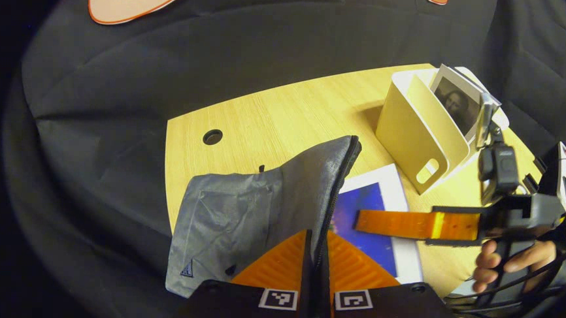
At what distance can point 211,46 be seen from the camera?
1.422 feet

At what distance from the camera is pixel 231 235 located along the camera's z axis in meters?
0.356

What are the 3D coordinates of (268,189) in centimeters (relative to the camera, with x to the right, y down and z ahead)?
(-3.0, 6.9, 41.2)

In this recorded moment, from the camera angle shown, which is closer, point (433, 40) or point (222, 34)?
point (222, 34)

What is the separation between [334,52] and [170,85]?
0.512 m

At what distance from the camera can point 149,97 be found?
49.3 cm

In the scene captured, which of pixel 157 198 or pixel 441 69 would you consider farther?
pixel 157 198

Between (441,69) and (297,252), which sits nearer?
(297,252)

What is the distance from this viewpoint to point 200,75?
506 mm

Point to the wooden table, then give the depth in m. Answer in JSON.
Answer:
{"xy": [289, 112], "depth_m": 0.584}

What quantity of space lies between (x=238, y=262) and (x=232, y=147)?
31.2 centimetres

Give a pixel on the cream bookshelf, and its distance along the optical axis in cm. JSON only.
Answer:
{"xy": [419, 132], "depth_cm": 34.7}

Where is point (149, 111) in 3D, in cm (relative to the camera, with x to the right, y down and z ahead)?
(-41.6, -15.7, 53.4)

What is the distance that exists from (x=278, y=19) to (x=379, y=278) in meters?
0.578

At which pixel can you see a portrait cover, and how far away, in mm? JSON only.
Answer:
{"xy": [456, 101], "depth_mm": 321}

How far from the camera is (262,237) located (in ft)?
1.169

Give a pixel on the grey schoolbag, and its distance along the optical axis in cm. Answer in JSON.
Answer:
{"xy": [255, 210], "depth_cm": 38.8}

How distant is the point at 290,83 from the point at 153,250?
810 mm

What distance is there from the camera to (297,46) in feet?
1.688

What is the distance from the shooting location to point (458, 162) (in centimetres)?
33.8

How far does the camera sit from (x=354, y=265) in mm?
92
